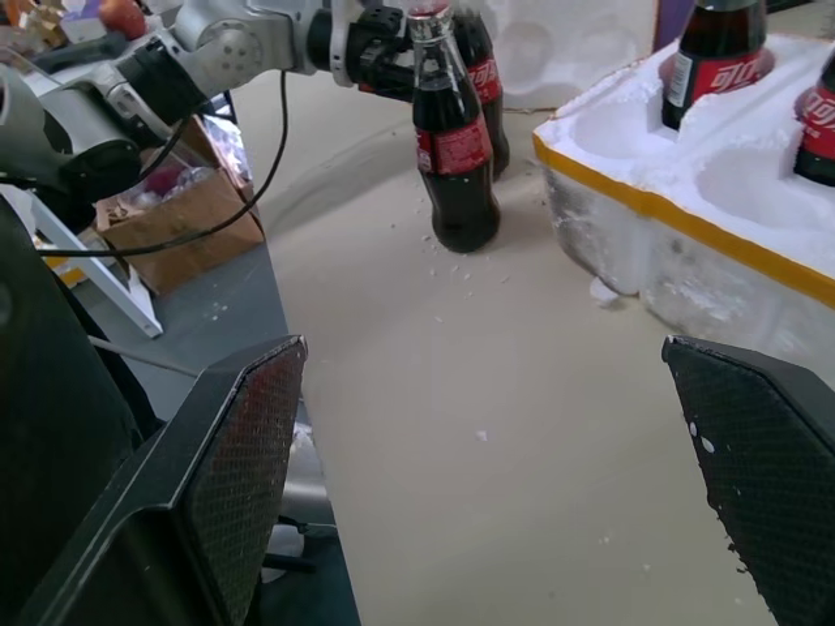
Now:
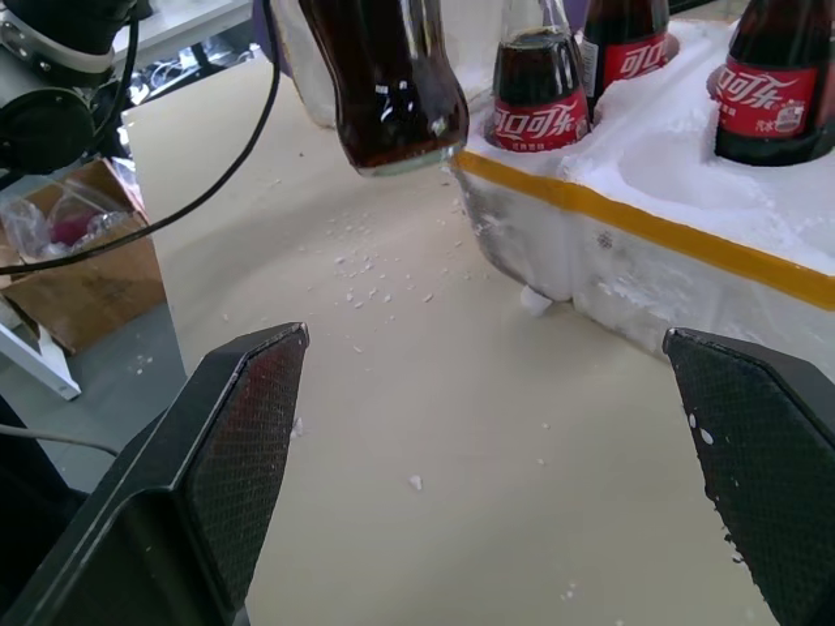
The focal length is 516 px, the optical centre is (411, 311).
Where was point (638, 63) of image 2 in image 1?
[730, 79]
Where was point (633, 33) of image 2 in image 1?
[728, 50]
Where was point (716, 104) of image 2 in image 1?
[801, 126]
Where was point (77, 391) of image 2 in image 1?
[159, 331]
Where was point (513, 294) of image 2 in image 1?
[584, 283]
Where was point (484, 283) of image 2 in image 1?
[557, 271]
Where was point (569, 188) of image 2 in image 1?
[647, 196]
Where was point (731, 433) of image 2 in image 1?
on the gripper
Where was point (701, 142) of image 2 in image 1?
[781, 160]
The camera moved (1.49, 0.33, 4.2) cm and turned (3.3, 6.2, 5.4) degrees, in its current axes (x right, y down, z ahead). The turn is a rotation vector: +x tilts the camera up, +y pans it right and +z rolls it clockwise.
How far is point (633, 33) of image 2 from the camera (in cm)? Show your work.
Match in image 1: (728, 50)
Lens distortion: small
Without the rotation = (728, 50) rotated by (-3.3, -6.2, -5.4) degrees = (627, 75)
Disparity in y = 75 - 33 = 42 px
Pixels from centre = 75 - 311 = -236 px
Depth = (focal length * move down - pixels from centre * move ahead) / disparity = (516 * 0.33 - (-236) * 4.2) / 42 = (170.28 - (-991.2)) / 42 = 1161.48 / 42 = 27.7 cm
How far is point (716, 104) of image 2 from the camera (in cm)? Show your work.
Match in image 1: (801, 126)
Lens distortion: small
Without the rotation = (801, 126) rotated by (-3.3, -6.2, -5.4) degrees = (698, 140)
Disparity in y = 140 - 104 = 36 px
Pixels from centre = 140 - 311 = -171 px
Depth = (focal length * move down - pixels from centre * move ahead) / disparity = (516 * 0.33 - (-171) * 4.2) / 36 = (170.28 - (-718.2)) / 36 = 888.48 / 36 = 24.7 cm
